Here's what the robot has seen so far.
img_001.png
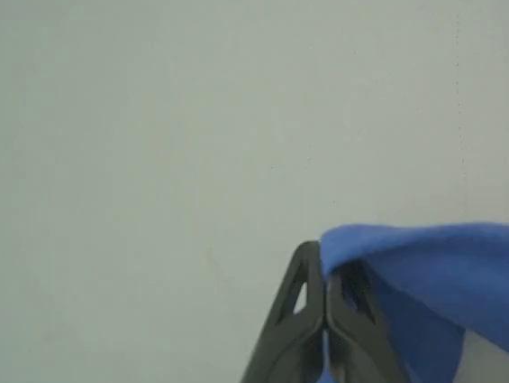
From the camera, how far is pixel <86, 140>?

288 mm.

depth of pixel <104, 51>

273 mm.

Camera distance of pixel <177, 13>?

261 mm.

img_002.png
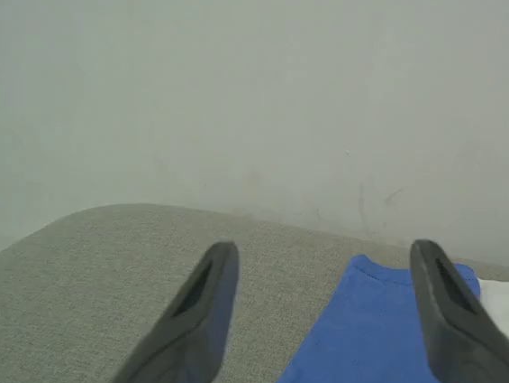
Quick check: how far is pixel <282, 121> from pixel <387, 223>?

175 mm.

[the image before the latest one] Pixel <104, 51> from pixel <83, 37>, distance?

13 mm.

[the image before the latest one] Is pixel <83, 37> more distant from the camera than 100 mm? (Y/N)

Y.

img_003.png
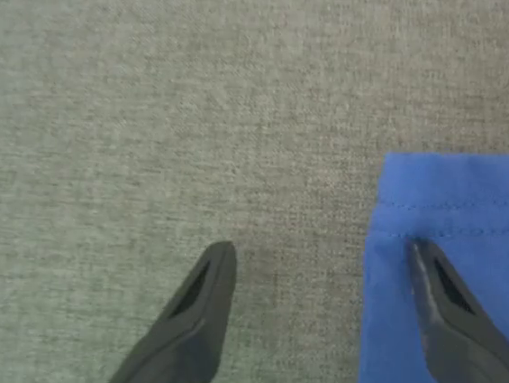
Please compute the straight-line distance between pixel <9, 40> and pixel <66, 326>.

89 mm.

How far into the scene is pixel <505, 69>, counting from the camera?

114 mm.

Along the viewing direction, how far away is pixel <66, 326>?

120 mm.

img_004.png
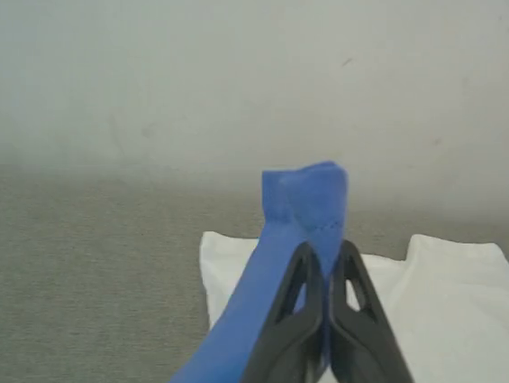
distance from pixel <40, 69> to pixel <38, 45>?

26 mm.

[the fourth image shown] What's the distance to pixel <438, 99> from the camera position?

485 mm.

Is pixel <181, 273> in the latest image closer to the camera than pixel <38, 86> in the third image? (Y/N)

N.

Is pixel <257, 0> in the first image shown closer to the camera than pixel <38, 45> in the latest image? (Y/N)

Y.

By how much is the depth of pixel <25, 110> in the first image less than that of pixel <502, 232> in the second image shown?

180 mm.

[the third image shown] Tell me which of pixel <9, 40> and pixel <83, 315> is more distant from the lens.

Pixel <9, 40>.

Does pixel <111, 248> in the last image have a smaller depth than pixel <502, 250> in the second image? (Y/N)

Y.

